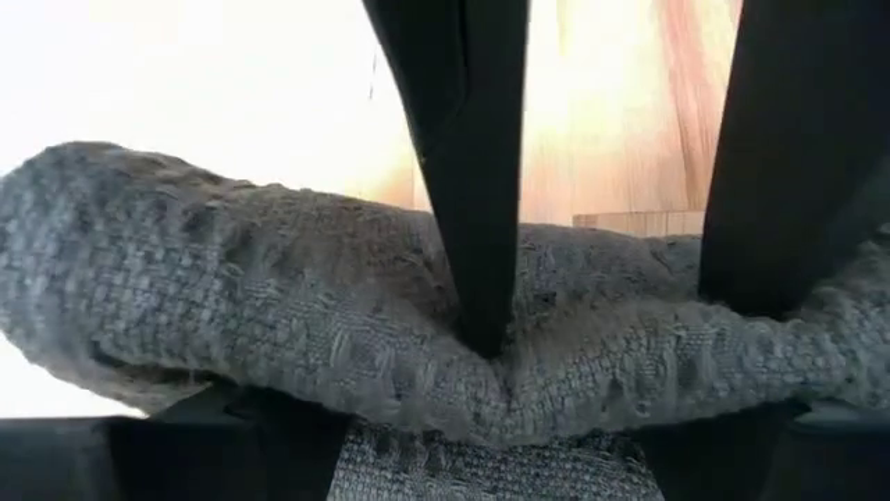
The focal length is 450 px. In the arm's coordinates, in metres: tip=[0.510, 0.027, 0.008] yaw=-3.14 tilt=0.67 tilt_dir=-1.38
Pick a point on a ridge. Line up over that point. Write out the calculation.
Ridge: pixel (278, 320)
Going straight down, the gripper lands at: (490, 333)
Gap right in the picture ≈ -0.026 m
Gap up in the picture ≈ -0.005 m, after correcting for the viewing angle (in raw pixels, the point is above the landing spot)
Picture right, in the arm's axes = (cos(yaw), sin(yaw)) = (cos(-3.14), sin(-3.14)) = (-1.000, -0.002)
Picture up, in the arm's axes = (-sin(yaw), cos(yaw)) = (0.002, -1.000)
Move = gap right × picture right + gap up × picture up = -0.026 × (-1.000, -0.002) + (-0.005) × (0.002, -1.000) = (0.026, 0.005) m
Target = tip + move = (0.510, 0.027) + (0.026, 0.005) = (0.536, 0.032) m
Distance to move = √(0.026² + 0.005²) = 0.026 m
Lined up before moving (within 0.02 m)? 0.026 ≥ 0.02, so no
